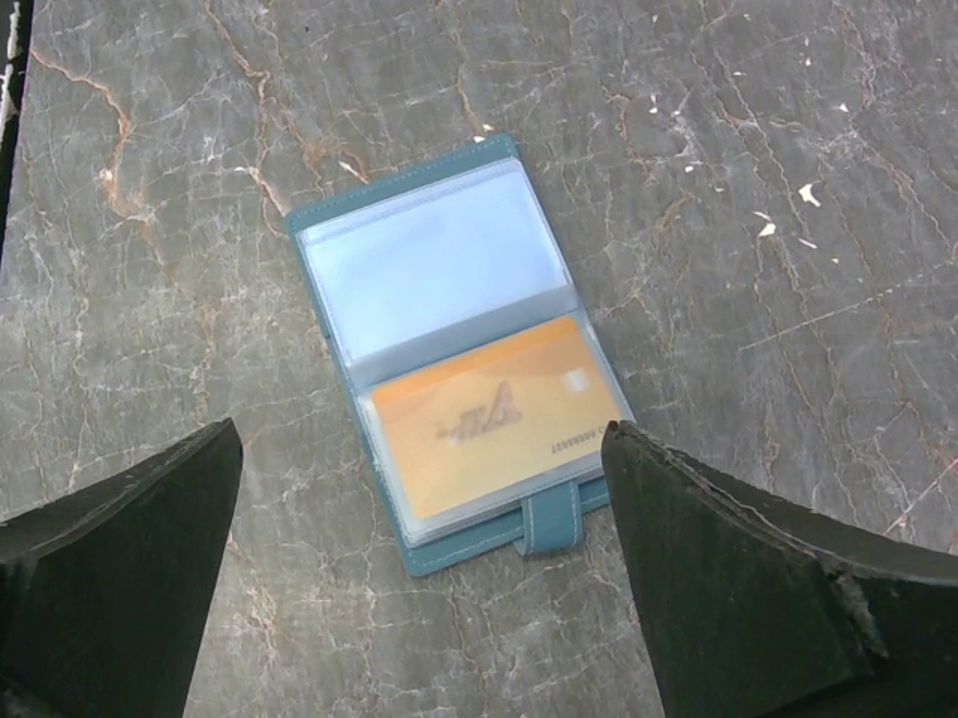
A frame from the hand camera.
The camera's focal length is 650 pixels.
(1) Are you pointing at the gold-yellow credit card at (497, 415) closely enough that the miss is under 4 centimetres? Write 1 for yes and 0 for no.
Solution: 0
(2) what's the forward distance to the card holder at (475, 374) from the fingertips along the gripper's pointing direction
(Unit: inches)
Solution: About 2.8 inches
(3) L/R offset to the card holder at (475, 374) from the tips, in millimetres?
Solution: Right by 20 millimetres
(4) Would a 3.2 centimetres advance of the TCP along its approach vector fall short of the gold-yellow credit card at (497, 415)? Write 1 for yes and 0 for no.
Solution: 1
